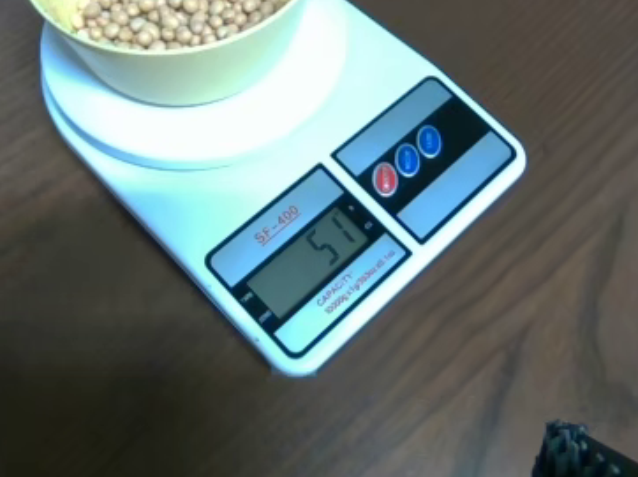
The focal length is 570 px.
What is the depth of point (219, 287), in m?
0.23
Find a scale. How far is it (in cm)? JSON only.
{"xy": [309, 183], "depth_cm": 24.4}
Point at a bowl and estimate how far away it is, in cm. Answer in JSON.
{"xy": [187, 76], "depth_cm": 21.3}
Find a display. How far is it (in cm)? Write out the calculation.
Location: (328, 243)
Edges: (263, 301), (352, 222)
Size in pixels = sqrt((352 - 263)^2 + (301 - 222)^2) = 119 px
True size: about 5.0 cm
Distance = focal length * true size / size in pixels = 570 * 5.0 / 119 = 23.9 cm
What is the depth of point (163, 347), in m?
0.24
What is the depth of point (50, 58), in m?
0.26
